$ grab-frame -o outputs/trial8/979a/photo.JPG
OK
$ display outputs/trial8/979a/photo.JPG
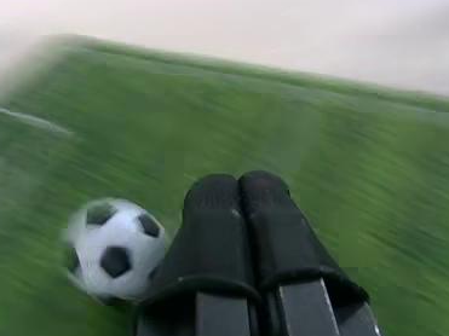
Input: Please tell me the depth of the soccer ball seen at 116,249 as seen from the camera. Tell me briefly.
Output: Around 11.1 centimetres.
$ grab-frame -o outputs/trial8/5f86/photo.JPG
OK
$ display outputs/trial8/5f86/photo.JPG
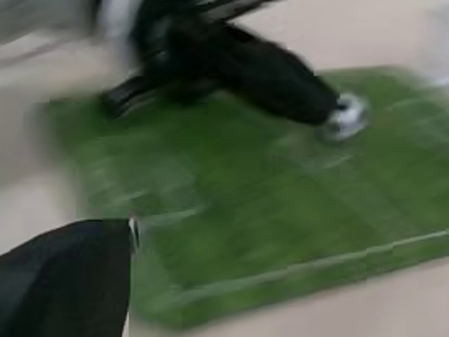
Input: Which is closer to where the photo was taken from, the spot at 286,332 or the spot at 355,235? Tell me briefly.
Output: The spot at 286,332, I think.
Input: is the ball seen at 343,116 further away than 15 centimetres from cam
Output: yep
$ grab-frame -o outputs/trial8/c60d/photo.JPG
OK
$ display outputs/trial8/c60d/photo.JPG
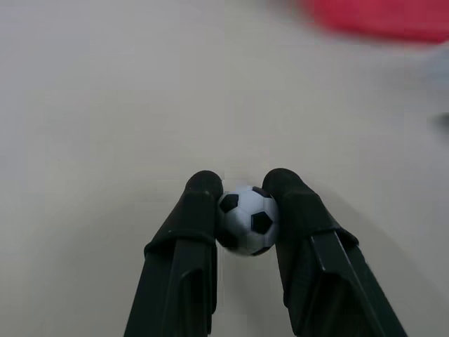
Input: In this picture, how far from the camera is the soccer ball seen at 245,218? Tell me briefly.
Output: Looks like 7.5 centimetres.
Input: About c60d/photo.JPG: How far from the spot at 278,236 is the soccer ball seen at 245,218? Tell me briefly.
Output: Close to 1.1 centimetres.
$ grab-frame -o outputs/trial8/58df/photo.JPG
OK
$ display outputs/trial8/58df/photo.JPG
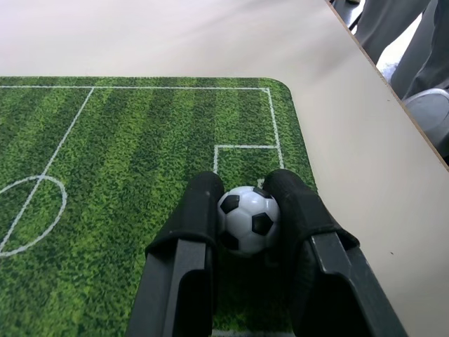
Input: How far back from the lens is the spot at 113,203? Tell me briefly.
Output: About 11.1 centimetres.
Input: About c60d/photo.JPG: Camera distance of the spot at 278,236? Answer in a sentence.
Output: The depth is 7.8 centimetres.
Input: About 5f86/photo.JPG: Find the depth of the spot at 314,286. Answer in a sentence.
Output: The depth is 23.1 centimetres.
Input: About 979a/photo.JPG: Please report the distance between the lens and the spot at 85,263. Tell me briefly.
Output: Depth: 10.9 centimetres.
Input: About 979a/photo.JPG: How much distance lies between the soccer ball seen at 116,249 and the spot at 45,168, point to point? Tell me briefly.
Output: Somewhere around 6.6 centimetres.
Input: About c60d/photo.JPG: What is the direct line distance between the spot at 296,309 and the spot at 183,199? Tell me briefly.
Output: Around 3.9 centimetres, point to point.
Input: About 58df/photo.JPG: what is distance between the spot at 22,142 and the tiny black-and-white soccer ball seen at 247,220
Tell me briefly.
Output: Estimated: 13.0 centimetres.
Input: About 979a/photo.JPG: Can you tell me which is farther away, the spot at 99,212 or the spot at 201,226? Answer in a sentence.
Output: I think the spot at 99,212.
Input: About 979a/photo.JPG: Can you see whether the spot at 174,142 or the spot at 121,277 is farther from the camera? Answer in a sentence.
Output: The farther one is the spot at 174,142.
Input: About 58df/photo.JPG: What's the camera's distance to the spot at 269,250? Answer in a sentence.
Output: It's roughly 8.0 centimetres from the lens.
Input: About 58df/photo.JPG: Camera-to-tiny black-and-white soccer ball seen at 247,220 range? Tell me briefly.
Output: 7.6 centimetres from the camera.
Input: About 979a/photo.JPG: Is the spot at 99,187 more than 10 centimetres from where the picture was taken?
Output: yep
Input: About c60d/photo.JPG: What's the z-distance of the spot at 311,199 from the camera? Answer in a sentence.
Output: The camera is 7.4 centimetres from the spot at 311,199.
